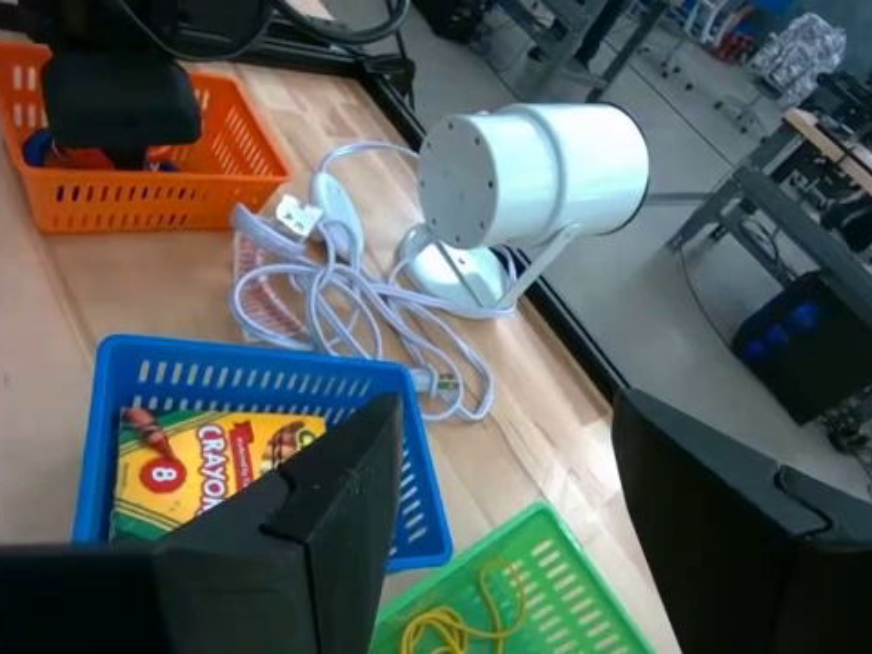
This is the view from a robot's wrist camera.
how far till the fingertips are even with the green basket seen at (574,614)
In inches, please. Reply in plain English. The gripper's remaining advance to be level with the green basket seen at (574,614) is 5.8 in.
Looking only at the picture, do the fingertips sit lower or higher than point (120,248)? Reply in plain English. The fingertips are lower in the picture.
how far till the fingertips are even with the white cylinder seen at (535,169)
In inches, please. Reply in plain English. The gripper's remaining advance to be level with the white cylinder seen at (535,169) is 11.9 in.
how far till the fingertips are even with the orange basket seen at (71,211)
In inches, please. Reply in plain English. The gripper's remaining advance to be level with the orange basket seen at (71,211) is 9.3 in.
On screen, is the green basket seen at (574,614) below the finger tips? Yes.
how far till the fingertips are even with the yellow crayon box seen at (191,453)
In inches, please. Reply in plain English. The gripper's remaining advance to be level with the yellow crayon box seen at (191,453) is 5.2 in.
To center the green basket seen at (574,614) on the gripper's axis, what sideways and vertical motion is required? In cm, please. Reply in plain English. To center the green basket seen at (574,614) on the tool axis, the gripper moves 4.8 cm to the right and 20.3 cm down.
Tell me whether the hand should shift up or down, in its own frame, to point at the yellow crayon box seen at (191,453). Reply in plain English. In gripper coordinates, the vertical direction toward the yellow crayon box seen at (191,453) is down.
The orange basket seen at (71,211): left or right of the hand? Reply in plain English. From the hand's current position, the orange basket seen at (71,211) is to the left.
